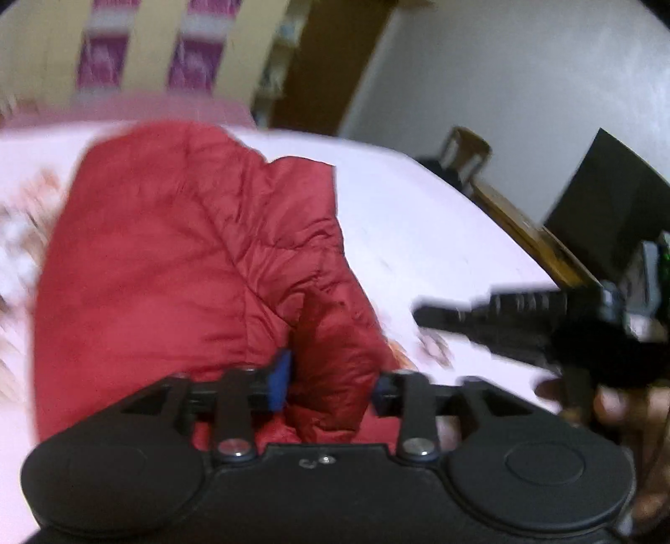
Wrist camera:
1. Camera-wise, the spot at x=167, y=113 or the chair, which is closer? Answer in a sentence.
It's the spot at x=167, y=113.
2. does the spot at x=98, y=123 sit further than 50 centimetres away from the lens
Yes
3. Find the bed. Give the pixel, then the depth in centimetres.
x=419, y=234, 44 centimetres
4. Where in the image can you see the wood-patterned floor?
I'd need a view that shows the wood-patterned floor, and this one doesn't.
